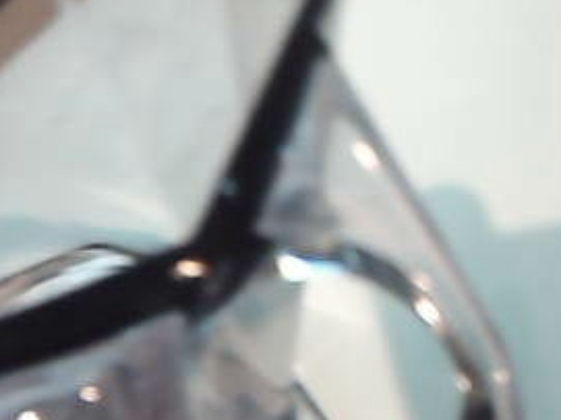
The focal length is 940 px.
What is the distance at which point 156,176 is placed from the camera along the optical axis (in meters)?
0.193

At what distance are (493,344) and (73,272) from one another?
8.0 centimetres

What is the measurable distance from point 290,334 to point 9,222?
58 mm

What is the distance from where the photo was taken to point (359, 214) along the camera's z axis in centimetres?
18.9

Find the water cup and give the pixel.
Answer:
(143,342)

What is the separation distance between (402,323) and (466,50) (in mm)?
69

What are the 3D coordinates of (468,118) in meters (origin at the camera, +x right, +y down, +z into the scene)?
(0.040, -0.020, 0.200)

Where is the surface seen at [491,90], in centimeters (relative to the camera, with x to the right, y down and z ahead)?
(4.6, -2.6, 20.4)

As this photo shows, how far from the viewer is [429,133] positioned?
19.8 centimetres

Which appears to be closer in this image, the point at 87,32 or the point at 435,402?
the point at 435,402

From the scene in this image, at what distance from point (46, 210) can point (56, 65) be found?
0.115 feet

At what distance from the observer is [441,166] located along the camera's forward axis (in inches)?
7.64

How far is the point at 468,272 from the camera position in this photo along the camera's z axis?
7.13 inches

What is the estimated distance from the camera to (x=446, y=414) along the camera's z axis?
16.6 cm

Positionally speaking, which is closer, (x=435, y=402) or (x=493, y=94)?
(x=435, y=402)

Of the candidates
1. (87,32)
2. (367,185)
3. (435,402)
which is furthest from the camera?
(87,32)

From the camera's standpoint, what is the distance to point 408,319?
0.176 metres

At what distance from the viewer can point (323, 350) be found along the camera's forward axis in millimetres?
173
